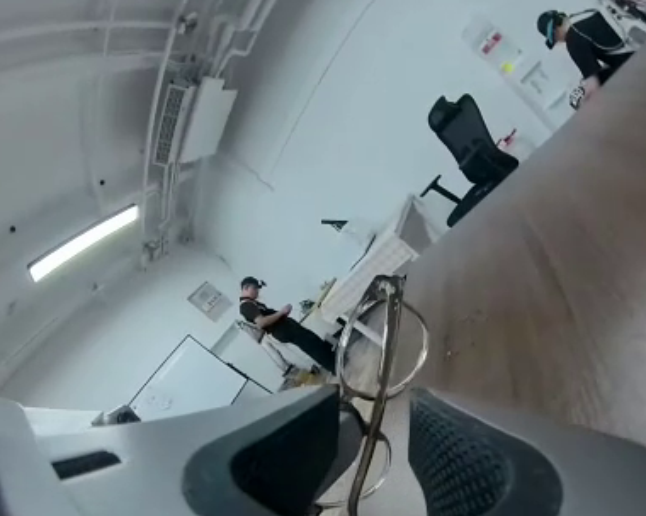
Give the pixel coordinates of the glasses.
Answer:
(383, 335)

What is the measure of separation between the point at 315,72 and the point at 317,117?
45.1 cm

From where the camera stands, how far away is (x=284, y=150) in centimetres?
279.9

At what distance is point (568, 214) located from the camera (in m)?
0.282

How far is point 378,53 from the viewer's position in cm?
189.5

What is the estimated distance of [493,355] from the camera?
27.5cm

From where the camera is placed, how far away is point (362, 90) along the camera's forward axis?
6.982 ft

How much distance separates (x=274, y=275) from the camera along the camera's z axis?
155.33 inches

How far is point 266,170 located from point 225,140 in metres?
0.689

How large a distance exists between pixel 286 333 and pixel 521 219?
2.887m

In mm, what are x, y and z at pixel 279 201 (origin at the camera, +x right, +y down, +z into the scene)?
(-541, -698, 3180)

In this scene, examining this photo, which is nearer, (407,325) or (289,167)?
(407,325)

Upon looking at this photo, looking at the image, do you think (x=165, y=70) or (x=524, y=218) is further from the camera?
(x=165, y=70)

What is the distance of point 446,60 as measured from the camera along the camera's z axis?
5.492 ft

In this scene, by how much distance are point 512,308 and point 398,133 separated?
90.28 inches

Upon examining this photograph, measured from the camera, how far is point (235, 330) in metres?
3.740

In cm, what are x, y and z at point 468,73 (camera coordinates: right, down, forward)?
(113.0, -155.6, 164.6)
